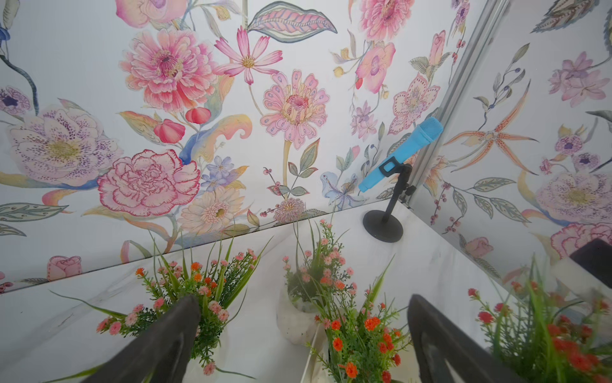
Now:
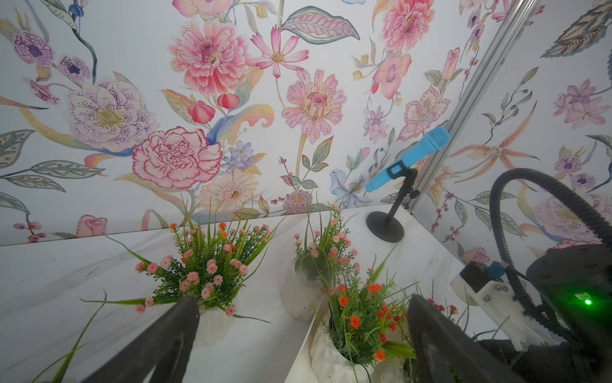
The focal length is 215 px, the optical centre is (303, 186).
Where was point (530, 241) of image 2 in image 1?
[534, 227]
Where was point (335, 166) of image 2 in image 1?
[325, 169]
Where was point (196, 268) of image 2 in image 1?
hidden
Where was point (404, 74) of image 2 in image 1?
[389, 65]
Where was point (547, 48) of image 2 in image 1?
[537, 22]
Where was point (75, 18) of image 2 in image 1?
[1, 43]
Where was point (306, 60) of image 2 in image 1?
[281, 62]
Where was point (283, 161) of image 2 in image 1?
[268, 171]
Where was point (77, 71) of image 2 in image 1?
[15, 102]
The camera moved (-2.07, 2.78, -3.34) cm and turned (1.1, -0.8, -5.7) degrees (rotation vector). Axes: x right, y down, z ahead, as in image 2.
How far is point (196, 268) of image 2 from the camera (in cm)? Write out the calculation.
In image 1: hidden, so can't triangulate
Depth by eye ≈ 25.9 cm
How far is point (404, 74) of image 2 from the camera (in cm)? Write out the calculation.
In image 1: (389, 65)
Lens distortion: small, but non-square pixels can throw off triangulation
Depth by eye ≈ 51.6 cm
